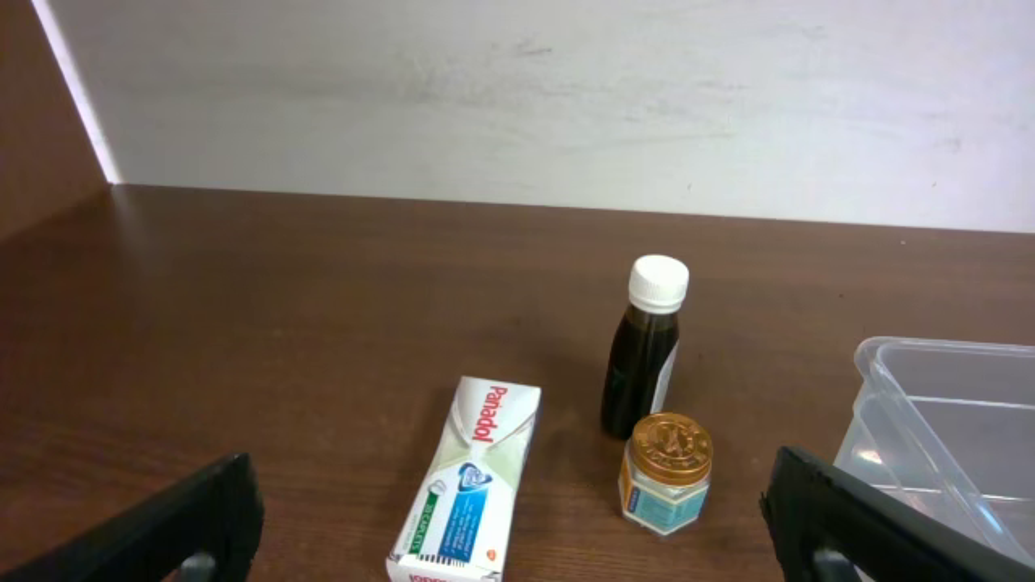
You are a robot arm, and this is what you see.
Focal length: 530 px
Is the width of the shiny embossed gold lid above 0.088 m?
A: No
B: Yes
A

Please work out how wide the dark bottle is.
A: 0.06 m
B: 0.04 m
B

